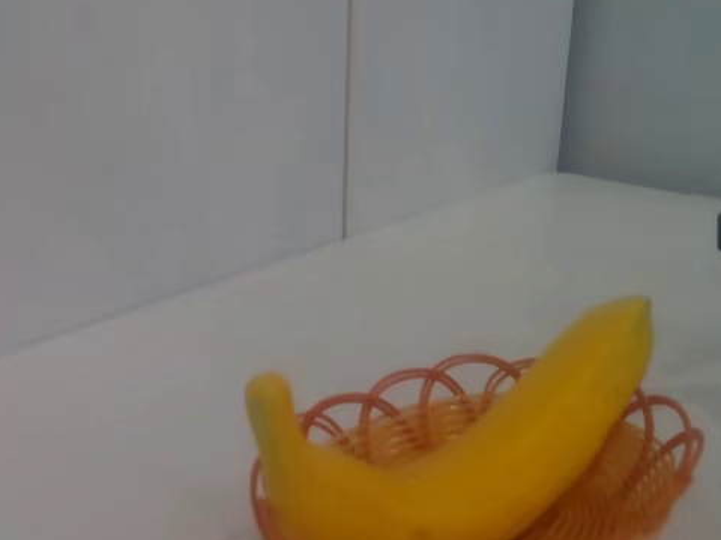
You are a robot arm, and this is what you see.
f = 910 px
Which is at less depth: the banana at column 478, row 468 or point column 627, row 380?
the banana at column 478, row 468

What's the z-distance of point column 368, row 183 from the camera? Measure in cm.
73.7 centimetres

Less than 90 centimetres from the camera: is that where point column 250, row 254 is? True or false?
true

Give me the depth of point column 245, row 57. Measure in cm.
59.5 centimetres

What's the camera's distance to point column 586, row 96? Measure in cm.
101.0 centimetres

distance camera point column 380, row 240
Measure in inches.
28.9 inches

